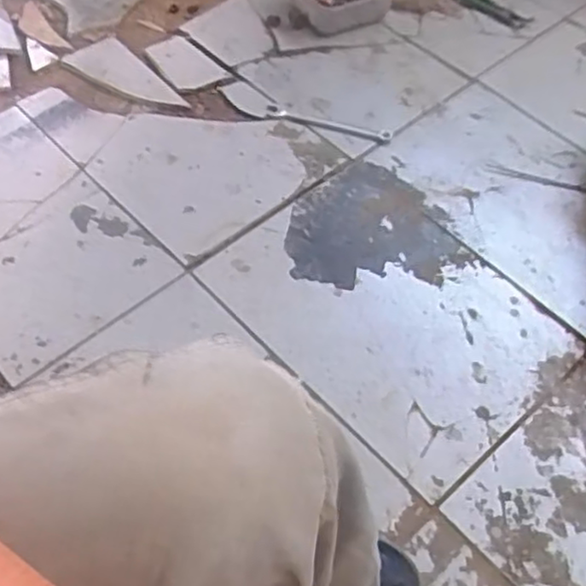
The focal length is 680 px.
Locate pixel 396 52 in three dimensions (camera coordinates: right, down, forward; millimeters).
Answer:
(160, -376, 1118)

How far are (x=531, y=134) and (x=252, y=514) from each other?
35.19 inches

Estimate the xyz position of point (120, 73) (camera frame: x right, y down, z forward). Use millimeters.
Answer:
(-266, -336, 1063)

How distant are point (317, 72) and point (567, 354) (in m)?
0.558

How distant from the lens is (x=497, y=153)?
971mm

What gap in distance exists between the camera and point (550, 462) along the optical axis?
0.746 meters

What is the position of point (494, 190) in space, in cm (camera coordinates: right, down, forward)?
(27.2, -13.7, 96.2)

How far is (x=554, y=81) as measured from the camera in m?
1.065

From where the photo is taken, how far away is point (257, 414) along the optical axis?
21.9cm

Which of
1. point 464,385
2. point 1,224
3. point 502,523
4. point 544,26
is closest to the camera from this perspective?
point 502,523

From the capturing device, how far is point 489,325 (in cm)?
84.1

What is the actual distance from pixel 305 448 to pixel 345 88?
0.906 m

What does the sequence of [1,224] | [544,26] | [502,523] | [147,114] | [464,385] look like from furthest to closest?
[544,26] > [147,114] > [1,224] > [464,385] > [502,523]

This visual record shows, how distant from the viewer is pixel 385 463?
720 mm

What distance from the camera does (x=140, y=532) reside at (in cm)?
19.1

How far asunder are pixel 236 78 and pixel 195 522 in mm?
959

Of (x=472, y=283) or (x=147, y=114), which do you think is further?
(x=147, y=114)

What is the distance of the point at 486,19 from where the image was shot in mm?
1145

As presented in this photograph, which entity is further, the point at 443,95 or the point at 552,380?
the point at 443,95

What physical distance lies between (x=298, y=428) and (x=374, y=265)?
0.678 metres

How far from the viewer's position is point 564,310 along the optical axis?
857 mm

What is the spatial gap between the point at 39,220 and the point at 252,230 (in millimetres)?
278
